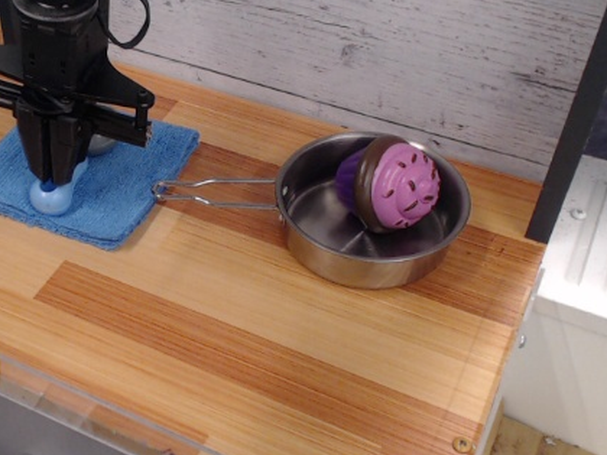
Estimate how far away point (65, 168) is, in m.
0.47
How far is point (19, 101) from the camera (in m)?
0.45
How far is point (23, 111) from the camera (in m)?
0.45
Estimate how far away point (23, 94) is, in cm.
45.5
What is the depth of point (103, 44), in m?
0.46
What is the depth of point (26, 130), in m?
0.46
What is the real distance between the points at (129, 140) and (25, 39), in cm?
7.4
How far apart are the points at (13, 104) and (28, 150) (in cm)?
3.0
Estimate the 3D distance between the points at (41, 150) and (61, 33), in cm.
8.1
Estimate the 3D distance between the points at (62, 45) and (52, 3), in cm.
2.2
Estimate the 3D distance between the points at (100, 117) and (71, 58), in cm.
4.0
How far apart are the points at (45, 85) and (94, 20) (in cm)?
4.0
